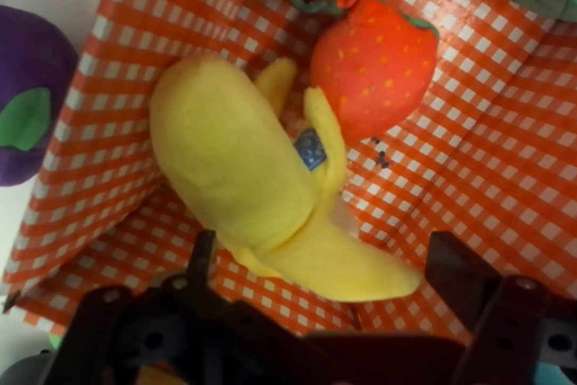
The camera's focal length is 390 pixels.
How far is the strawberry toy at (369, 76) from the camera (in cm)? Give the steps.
Actual size ≈ 4.5 cm
Edge pixels: (313, 53), (422, 99)
Apparent size = sqrt((422 - 313)^2 + (99 - 53)^2) = 118 px
Depth = focal length * actual size / apparent size = 390 * 4.5 / 118 = 14.9 cm
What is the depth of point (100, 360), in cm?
8.5
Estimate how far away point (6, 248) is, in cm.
25.0
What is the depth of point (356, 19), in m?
0.14
